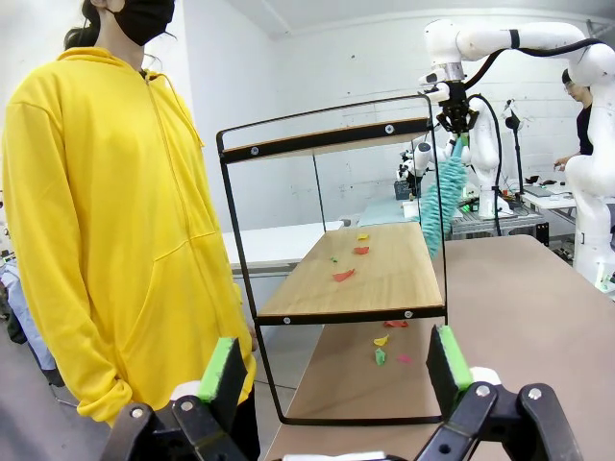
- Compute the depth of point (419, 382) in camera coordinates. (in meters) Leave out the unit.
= 0.446
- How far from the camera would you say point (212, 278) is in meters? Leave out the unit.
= 0.617
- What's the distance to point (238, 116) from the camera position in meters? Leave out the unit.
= 2.429
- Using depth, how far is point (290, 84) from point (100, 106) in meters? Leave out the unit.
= 3.295
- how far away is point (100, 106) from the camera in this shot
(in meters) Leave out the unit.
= 0.399
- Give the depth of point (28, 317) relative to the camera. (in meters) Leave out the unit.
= 1.029
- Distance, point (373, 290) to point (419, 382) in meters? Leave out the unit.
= 0.171
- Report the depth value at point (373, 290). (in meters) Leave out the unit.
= 0.389
